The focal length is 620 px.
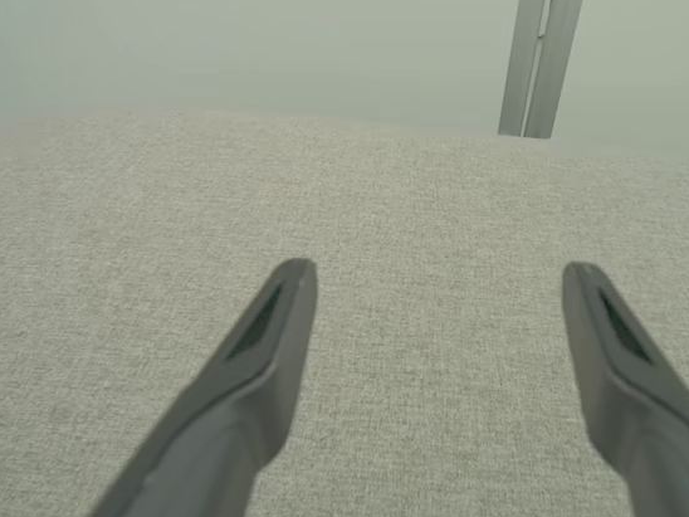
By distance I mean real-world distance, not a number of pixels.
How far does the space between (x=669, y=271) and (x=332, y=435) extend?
206 millimetres

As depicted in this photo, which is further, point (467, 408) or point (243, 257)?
point (243, 257)

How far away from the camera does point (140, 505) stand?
6.7 cm

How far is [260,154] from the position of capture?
1.409 feet

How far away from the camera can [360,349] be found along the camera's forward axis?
0.267 meters

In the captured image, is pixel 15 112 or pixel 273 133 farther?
pixel 15 112

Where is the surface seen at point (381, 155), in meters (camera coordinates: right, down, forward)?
(0.028, -0.075, 0.435)

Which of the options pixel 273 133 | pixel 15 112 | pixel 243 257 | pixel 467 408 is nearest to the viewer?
pixel 467 408

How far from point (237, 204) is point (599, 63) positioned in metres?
0.593

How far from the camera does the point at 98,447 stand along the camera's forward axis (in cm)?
23.2

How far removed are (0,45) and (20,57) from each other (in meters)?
0.027

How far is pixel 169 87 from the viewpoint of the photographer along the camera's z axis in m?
0.845

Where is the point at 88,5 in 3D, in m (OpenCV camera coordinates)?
(-0.322, -0.322, 0.802)

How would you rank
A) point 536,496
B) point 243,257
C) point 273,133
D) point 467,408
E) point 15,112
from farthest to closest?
1. point 15,112
2. point 273,133
3. point 243,257
4. point 467,408
5. point 536,496

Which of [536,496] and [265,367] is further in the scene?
[536,496]

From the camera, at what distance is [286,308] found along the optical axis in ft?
0.303

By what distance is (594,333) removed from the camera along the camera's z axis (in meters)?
0.084

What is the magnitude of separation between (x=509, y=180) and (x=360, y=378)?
0.679 ft

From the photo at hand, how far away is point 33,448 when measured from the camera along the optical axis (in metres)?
0.233

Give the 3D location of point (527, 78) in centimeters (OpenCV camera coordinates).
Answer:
(24.2, -23.9, 77.7)

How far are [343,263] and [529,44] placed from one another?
56.9 centimetres

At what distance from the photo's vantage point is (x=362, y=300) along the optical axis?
0.963 ft

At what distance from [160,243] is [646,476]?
0.977 feet
